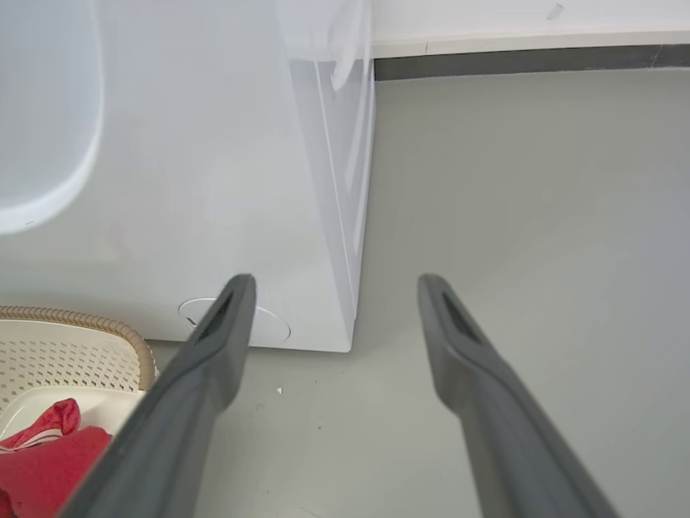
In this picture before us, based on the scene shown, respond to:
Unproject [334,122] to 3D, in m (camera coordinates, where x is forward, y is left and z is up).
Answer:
(0.313, 0.009, 0.104)

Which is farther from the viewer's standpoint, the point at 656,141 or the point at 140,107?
the point at 656,141

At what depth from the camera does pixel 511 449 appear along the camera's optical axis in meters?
0.066

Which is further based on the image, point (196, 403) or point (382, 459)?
point (382, 459)

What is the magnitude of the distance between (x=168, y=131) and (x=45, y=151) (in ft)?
0.380

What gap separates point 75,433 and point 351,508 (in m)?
0.269

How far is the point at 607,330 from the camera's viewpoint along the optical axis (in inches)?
18.25

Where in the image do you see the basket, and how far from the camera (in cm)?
(14,356), 43.2 cm

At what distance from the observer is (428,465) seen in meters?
0.401

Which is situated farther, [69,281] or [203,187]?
[69,281]

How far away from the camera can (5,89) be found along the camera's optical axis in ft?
0.761

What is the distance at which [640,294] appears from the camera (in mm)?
485

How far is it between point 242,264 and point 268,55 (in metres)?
0.175

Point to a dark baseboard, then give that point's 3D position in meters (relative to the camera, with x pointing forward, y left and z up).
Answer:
(574, 58), at (0.735, -0.406, 0.356)

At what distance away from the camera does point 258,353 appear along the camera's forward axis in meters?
0.489

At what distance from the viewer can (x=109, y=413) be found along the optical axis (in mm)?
453

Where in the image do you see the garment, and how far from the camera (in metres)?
(39, 482), 0.319 metres

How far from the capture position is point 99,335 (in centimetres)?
36.8

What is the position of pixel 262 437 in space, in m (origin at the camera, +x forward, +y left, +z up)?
(0.433, 0.089, -0.191)

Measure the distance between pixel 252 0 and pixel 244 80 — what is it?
0.121 ft
